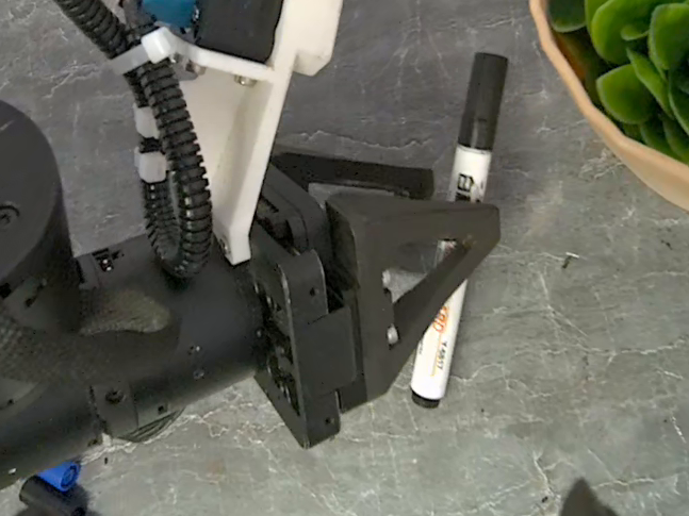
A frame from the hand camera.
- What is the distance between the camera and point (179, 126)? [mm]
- 171mm.
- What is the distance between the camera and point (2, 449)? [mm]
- 193mm.
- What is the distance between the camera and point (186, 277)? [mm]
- 203mm.
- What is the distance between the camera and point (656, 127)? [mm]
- 186mm.
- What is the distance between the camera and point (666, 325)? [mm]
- 286mm.
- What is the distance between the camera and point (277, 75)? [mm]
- 192mm.
